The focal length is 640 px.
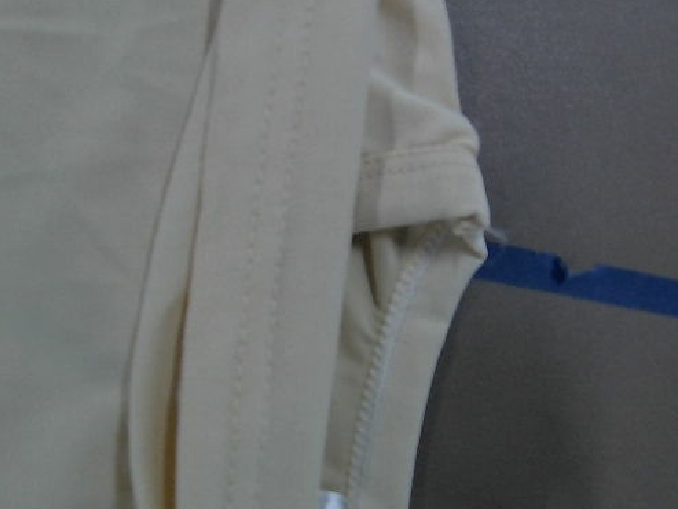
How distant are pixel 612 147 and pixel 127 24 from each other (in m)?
0.126

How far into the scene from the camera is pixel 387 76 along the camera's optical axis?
15.7 cm

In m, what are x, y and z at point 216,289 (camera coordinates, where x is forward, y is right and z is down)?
(0.141, -0.027, 0.008)

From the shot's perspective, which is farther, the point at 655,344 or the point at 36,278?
the point at 655,344

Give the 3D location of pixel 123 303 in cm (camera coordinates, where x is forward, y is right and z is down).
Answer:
(14.1, -4.8, 1.1)

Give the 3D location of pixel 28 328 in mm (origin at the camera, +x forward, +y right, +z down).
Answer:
(138, -68, 16)

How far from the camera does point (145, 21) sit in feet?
0.497

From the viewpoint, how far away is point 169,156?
5.86 inches

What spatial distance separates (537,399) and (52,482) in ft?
0.375

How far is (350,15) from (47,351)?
102 mm

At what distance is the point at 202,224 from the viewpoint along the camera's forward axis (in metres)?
0.143

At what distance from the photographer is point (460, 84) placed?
16.4 cm

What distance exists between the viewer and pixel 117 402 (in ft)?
0.456

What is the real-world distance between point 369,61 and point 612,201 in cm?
7.4

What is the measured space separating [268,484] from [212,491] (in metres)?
0.012

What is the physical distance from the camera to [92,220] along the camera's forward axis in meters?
0.143

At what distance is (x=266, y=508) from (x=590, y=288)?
9.7 cm

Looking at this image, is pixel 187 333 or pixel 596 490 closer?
pixel 187 333

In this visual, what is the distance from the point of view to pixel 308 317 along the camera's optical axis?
5.59 inches

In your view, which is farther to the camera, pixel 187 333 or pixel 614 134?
pixel 614 134

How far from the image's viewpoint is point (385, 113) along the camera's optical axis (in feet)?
0.508
